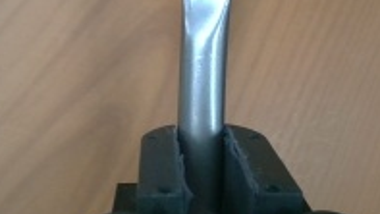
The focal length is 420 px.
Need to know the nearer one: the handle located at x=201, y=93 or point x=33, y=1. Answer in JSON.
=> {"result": "handle located at x=201, y=93"}
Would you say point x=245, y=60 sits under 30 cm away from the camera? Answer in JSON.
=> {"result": true}
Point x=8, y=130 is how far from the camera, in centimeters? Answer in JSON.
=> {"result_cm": 12.8}
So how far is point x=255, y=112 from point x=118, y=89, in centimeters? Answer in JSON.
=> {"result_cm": 4.8}
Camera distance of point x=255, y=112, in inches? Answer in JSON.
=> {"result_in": 5.8}
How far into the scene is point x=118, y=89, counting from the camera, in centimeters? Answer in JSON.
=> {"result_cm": 13.8}
